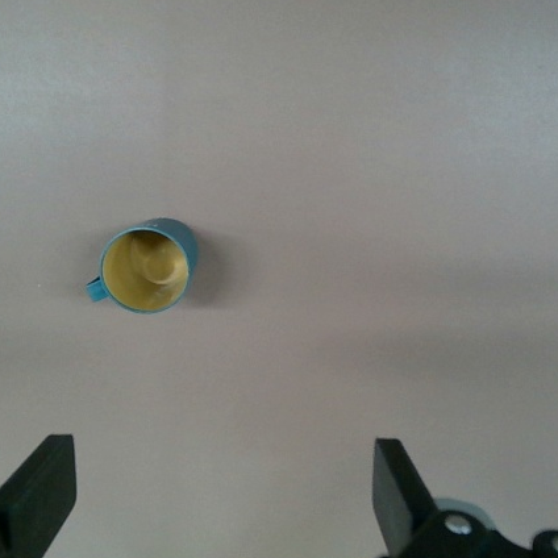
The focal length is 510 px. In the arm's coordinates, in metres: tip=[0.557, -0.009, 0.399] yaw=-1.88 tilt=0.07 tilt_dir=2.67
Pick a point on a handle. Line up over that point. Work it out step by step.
Handle: at (96, 291)
Spot straight below the gripper: (253, 251)
Gap right in the picture ≈ -0.162 m
Gap up in the picture ≈ -0.034 m
Picture right, in the arm's axes = (cos(yaw), sin(yaw)) = (cos(-1.88), sin(-1.88)) = (-0.304, -0.953)
Picture up, in the arm's axes = (-sin(yaw), cos(yaw)) = (0.953, -0.304)
Move = gap right * picture right + gap up * picture up = -0.162 * (-0.304, -0.953) + (-0.034) * (0.953, -0.304) = (0.017, 0.165) m
Target = tip + move = (0.557, -0.009) + (0.017, 0.165) = (0.574, 0.156) m
Length of the move = sqrt(0.017^2 + 0.165^2) = 0.166 m
Already lined up (within 0.02 m)? 0.166 >= 0.02, so no
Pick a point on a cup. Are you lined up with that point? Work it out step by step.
Cup: at (149, 261)
Spot straight below the gripper: (253, 251)
Gap right in the picture ≈ -0.115 m
Gap up in the picture ≈ -0.009 m
Picture right, in the arm's axes = (cos(yaw), sin(yaw)) = (cos(-1.88), sin(-1.88)) = (-0.304, -0.953)
Picture up, in the arm's axes = (-sin(yaw), cos(yaw)) = (0.953, -0.304)
Move = gap right * picture right + gap up * picture up = -0.115 * (-0.304, -0.953) + (-0.009) * (0.953, -0.304) = (0.026, 0.112) m
Target = tip + move = (0.557, -0.009) + (0.026, 0.112) = (0.583, 0.103) m
Length of the move = sqrt(0.026^2 + 0.112^2) = 0.115 m
Lined up (within 0.02 m)? 0.115 >= 0.02, so no
